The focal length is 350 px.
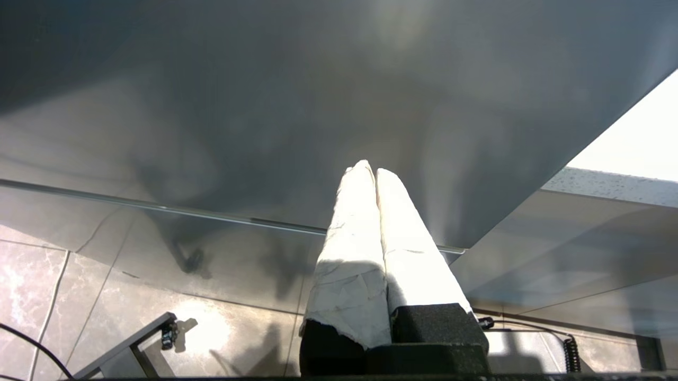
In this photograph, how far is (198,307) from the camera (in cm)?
96.3

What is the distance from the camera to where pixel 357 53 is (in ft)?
0.52

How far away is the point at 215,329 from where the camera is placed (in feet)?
3.08

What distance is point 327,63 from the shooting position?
6.57 inches
